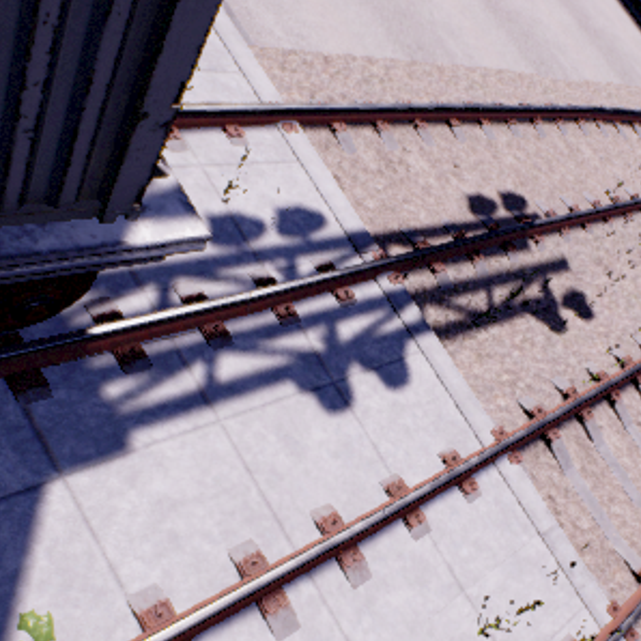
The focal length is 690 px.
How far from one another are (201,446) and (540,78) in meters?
11.2

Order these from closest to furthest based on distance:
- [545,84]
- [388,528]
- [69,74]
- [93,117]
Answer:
1. [69,74]
2. [93,117]
3. [388,528]
4. [545,84]

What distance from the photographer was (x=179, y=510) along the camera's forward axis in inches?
192

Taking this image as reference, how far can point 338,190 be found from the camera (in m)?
7.94

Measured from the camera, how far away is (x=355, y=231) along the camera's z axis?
7678 millimetres

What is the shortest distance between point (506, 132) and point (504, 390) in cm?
536

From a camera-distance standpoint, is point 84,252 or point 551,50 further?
point 551,50

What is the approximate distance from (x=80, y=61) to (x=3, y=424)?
2.52 m

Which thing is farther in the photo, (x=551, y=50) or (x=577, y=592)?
(x=551, y=50)

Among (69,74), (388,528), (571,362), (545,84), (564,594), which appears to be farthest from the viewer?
(545,84)

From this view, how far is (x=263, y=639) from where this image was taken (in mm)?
4565

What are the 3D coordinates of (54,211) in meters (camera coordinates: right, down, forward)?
(-1.36, -0.52, 3.90)

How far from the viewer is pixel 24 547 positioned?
14.1ft

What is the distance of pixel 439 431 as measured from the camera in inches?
258

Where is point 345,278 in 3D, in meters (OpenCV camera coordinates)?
(0.28, -0.37, 7.07)

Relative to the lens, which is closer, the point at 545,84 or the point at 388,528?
the point at 388,528

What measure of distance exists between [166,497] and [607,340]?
6.69 m

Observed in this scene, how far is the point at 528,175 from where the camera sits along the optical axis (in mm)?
10824

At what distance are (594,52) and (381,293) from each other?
1191 cm

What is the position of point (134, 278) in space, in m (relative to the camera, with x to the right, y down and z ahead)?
(-1.48, -0.29, 5.93)

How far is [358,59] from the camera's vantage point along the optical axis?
1027 cm

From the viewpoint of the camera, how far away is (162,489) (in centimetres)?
492

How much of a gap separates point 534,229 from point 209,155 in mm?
4758
